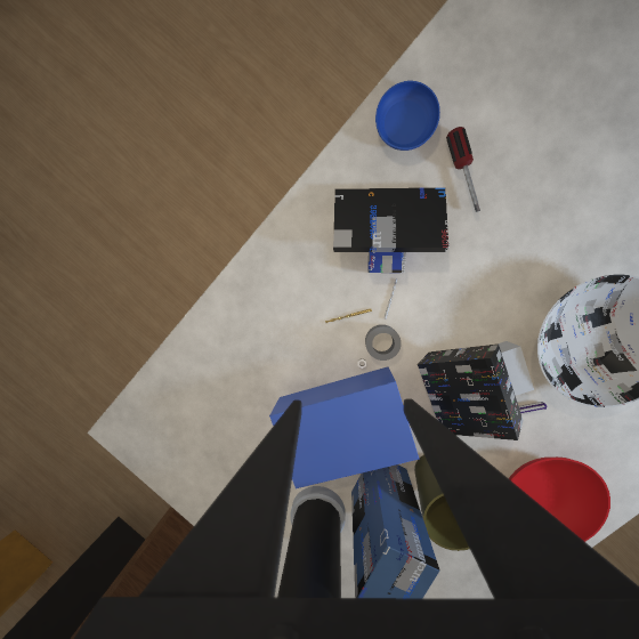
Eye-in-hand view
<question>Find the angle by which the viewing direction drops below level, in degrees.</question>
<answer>Approx. 81 deg</answer>
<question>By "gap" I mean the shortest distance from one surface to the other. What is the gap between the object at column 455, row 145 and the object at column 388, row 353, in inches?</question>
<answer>Approx. 7.6 inches</answer>
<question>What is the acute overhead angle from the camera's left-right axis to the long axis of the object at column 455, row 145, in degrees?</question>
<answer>Approx. 70 deg</answer>
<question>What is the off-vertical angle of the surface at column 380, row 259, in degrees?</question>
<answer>Approx. 90 deg</answer>
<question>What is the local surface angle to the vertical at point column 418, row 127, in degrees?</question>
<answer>Approx. 88 deg</answer>
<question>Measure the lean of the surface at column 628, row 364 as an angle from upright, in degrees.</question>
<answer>Approx. 47 deg</answer>
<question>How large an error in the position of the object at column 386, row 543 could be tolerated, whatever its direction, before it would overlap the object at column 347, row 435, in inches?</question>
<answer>Approx. 0.6 inches</answer>
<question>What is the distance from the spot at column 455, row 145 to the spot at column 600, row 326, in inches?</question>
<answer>Approx. 12.8 inches</answer>
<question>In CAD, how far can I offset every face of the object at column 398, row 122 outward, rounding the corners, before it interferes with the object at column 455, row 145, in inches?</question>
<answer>Approx. 0.7 inches</answer>
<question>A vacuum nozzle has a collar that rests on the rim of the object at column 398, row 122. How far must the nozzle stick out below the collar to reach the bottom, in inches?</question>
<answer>Approx. 0.7 inches</answer>
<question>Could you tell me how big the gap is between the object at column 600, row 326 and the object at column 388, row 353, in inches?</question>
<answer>Approx. 6.8 inches</answer>
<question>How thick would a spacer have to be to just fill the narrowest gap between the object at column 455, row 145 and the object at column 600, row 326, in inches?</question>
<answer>Approx. 5.9 inches</answer>
